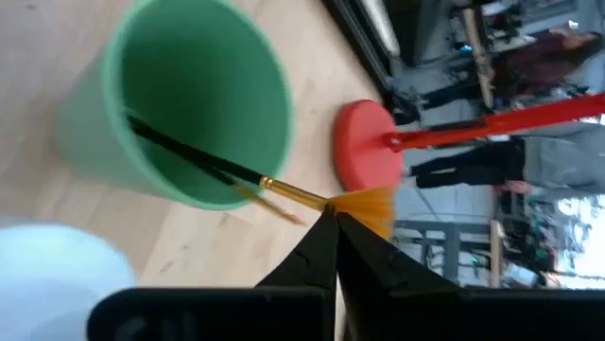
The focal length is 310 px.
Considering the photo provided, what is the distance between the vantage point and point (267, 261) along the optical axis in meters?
0.306

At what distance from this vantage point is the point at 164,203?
22.2 cm

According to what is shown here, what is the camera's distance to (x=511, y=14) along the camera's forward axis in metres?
2.204

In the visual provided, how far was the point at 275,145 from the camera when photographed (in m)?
0.148

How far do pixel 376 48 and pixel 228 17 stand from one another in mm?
410

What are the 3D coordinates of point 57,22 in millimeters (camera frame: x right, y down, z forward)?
(-142, -86, 174)

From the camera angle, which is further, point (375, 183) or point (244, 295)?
point (375, 183)

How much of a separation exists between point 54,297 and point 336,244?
0.180 m

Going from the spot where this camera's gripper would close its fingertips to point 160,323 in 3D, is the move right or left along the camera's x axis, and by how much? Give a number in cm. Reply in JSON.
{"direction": "left", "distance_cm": 2.8}

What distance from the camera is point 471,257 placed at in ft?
7.516

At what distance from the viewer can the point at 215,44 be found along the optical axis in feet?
0.444

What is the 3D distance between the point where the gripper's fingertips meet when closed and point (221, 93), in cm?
9.2

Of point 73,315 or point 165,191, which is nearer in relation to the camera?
point 165,191

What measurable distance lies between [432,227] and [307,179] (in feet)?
7.883

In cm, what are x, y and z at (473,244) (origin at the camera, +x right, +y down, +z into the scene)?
(126.8, 54.3, 229.2)

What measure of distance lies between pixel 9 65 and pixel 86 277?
122mm

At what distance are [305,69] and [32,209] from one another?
0.288 metres

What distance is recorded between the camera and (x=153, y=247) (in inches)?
8.51

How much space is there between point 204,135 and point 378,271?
13.8cm

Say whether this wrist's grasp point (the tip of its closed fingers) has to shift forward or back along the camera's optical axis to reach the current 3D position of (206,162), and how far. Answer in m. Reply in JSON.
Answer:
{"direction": "forward", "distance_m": 0.031}

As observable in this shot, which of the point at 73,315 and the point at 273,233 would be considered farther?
the point at 273,233

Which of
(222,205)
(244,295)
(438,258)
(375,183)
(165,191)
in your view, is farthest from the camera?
(438,258)

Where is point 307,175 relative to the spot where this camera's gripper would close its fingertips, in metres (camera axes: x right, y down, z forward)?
(-0.007, -0.015, 0.254)

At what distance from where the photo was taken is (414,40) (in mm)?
189

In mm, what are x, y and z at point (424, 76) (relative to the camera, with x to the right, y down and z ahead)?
(1161, -925, 2944)

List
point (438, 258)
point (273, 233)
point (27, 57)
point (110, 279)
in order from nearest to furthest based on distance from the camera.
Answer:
point (27, 57) < point (110, 279) < point (273, 233) < point (438, 258)

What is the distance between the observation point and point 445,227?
242.1 cm
